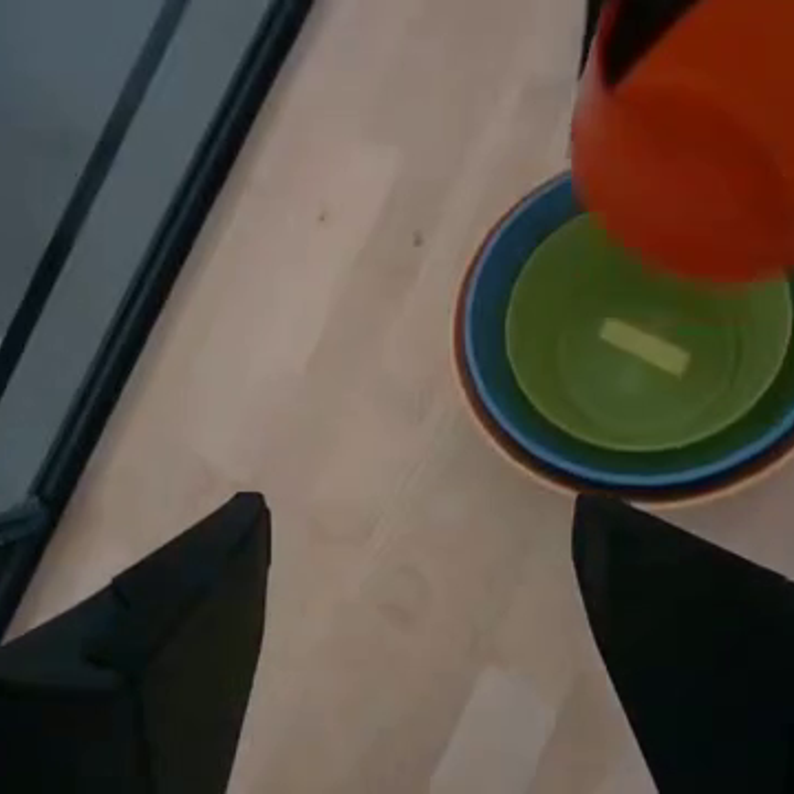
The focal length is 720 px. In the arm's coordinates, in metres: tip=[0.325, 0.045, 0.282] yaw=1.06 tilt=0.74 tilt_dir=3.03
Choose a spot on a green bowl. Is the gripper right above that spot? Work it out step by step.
Green bowl: at (649, 331)
Spot straight below the gripper: (573, 608)
Error right in the image ~ 0.050 m
Error up in the image ~ 0.130 m
Image right, in the arm's axes = (cos(yaw), sin(yaw)) = (cos(1.06), sin(1.06)) = (0.489, 0.872)
Image up, in the arm's axes = (-sin(yaw), cos(yaw)) = (-0.872, 0.489)
Move = error right * image right + error up * image up = 0.050 * (0.489, 0.872) + 0.130 * (-0.872, 0.489) = (-0.089, 0.107) m
New position = tip + move = (0.325, 0.045) + (-0.089, 0.107) = (0.236, 0.152) m
Distance to move = sqrt((-0.089)**2 + 0.107**2) = 0.139 m
Lined up (within 0.02 m)? 0.139 >= 0.02, so no
